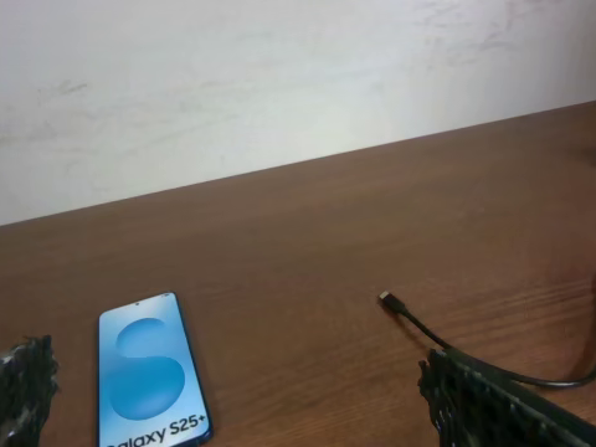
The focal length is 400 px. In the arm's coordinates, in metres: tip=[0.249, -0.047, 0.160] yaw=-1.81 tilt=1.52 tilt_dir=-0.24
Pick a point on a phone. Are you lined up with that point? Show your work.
Phone: pixel (153, 407)
Where the gripper would land if lowered straight down: below the image
Error right in the image ≈ -0.088 m
Error up in the image ≈ 0.119 m
Image right, in the arm's axes = (cos(yaw), sin(yaw)) = (cos(-1.81), sin(-1.81)) = (-0.237, -0.972)
Image up, in the arm's axes = (-sin(yaw), cos(yaw)) = (0.972, -0.237)
Move = error right × image right + error up × image up = -0.088 × (-0.237, -0.972) + 0.119 × (0.972, -0.237) = (0.137, 0.057) m
New position = tip + move = (0.249, -0.047) + (0.137, 0.057) = (0.386, 0.010) m
Distance to move = √(0.137² + 0.057²) = 0.148 m
Lined up (within 0.02 m)? 0.148 ≥ 0.02, so no
